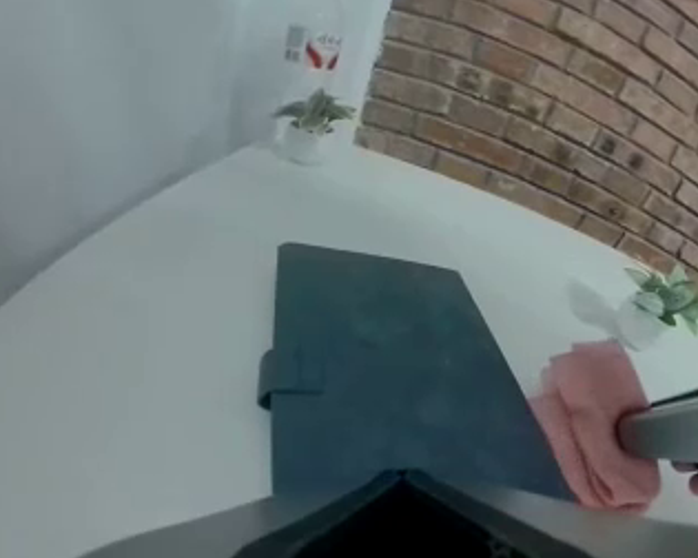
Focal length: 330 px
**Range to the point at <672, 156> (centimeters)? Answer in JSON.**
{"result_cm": 51.2}

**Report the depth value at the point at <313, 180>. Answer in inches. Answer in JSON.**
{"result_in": 14.8}

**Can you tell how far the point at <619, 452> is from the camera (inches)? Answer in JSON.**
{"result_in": 5.4}

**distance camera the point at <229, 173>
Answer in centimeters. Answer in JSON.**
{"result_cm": 34.8}

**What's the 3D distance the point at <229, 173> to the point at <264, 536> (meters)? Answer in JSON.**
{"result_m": 0.350}

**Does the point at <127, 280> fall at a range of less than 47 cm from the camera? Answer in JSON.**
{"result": true}

